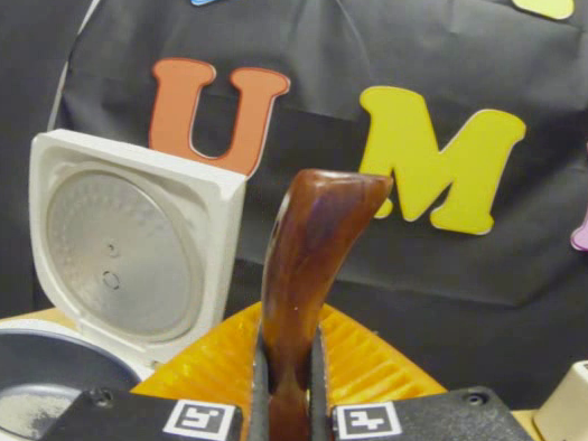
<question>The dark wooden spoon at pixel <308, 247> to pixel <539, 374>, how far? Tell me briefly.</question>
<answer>Roughly 40.2 inches.</answer>
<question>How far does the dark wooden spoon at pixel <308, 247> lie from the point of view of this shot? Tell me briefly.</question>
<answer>Around 3.8 inches.</answer>
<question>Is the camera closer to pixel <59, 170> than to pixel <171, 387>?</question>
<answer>no</answer>
